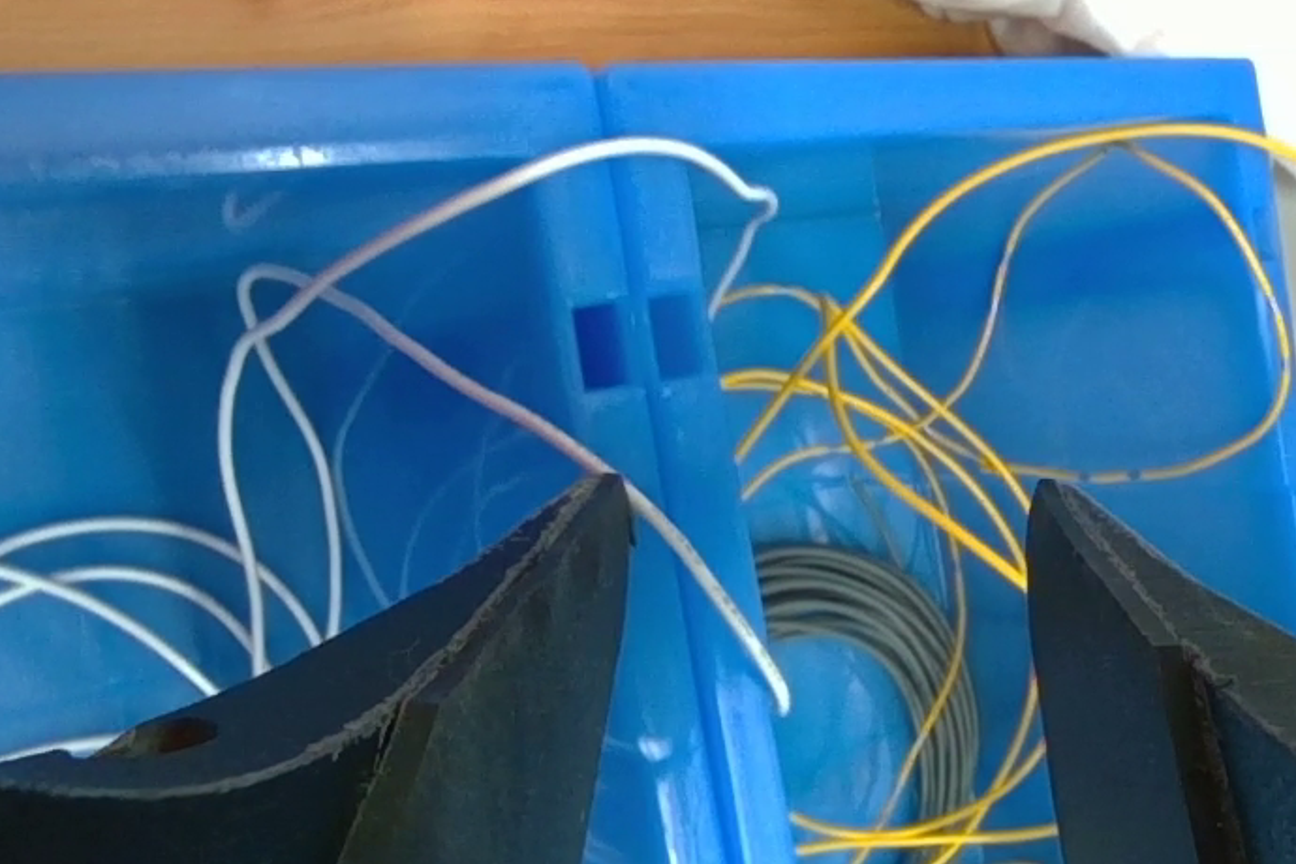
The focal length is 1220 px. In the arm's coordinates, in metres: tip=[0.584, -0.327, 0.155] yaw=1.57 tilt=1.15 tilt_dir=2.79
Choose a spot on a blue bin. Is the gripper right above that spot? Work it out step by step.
Blue bin: at (1133, 365)
Spot straight below the gripper: (735, 518)
Offset right in the image ≈ 0.128 m
Offset up in the image ≈ 0.038 m
Image right, in the arm's axes = (cos(yaw), sin(yaw)) = (cos(1.57), sin(1.57)) = (0.001, 1.000)
Image up, in the arm's axes = (-sin(yaw), cos(yaw)) = (-1.000, 0.001)
Move = offset right × image right + offset up × image up = 0.128 × (0.001, 1.000) + 0.038 × (-1.000, 0.001) = (-0.038, 0.128) m
Target = tip + move = (0.584, -0.327) + (-0.038, 0.128) = (0.546, -0.199) m
Length of the move = √((-0.038)² + 0.128²) = 0.134 m
Lined up (within 0.02 m)? 0.134 ≥ 0.02, so no
